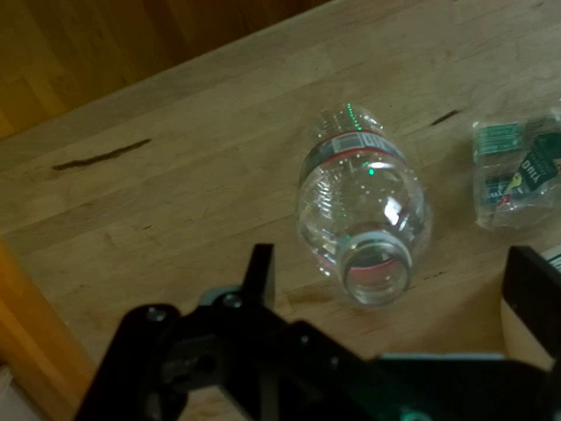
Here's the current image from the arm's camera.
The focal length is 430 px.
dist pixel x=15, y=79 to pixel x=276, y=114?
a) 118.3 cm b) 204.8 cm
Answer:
a)
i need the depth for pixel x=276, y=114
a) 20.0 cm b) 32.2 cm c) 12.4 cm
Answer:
b)
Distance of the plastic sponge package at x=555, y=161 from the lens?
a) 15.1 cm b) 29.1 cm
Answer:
b)
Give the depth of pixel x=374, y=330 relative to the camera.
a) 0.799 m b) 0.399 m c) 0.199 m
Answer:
b)
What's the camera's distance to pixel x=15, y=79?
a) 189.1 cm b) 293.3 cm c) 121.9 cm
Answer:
c)
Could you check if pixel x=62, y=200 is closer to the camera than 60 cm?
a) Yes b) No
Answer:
a)
